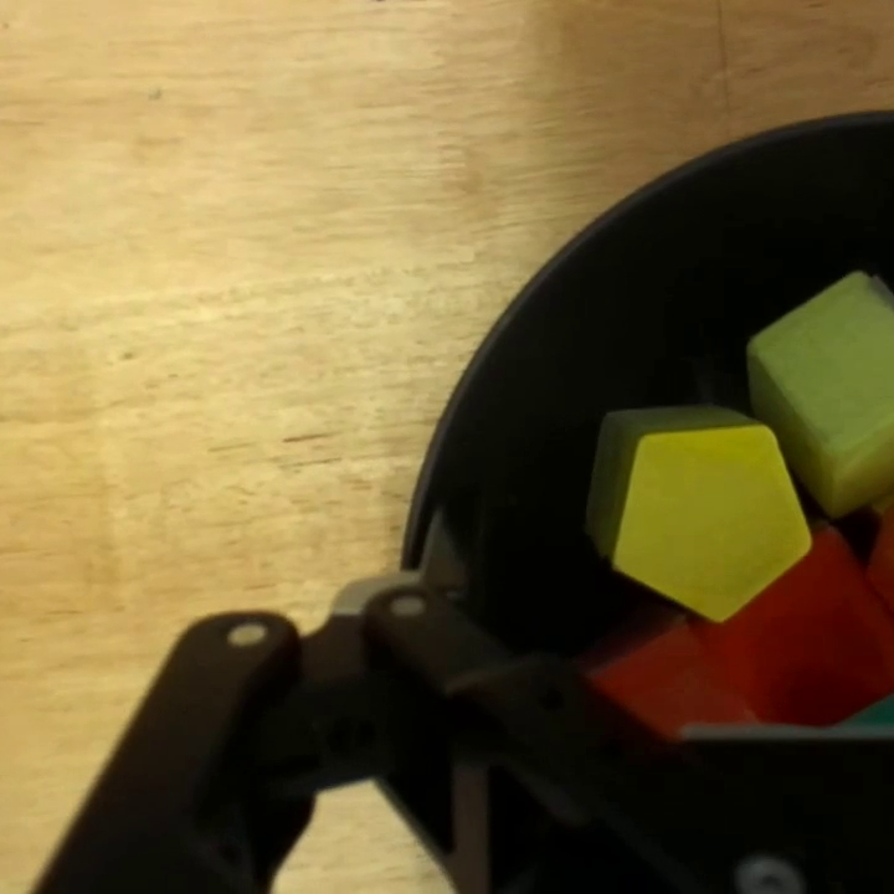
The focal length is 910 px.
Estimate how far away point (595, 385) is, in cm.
18.5
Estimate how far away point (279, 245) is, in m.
0.220
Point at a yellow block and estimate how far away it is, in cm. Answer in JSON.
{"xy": [707, 514], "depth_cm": 17.1}
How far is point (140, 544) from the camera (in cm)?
22.2
